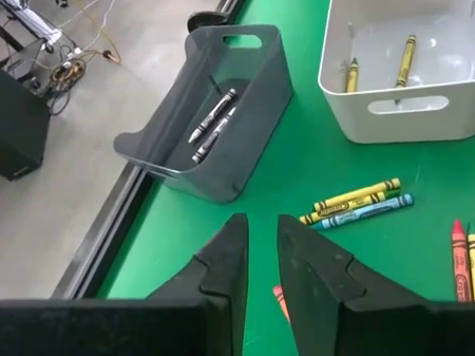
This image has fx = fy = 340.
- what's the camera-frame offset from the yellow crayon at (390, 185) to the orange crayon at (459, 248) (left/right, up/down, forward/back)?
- right by 3.0 cm, then down by 4.5 cm, then back by 4.7 cm
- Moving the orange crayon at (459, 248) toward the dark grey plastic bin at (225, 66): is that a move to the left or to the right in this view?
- left
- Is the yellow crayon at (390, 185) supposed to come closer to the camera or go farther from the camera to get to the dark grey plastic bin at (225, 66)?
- farther
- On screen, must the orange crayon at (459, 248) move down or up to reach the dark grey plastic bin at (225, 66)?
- up
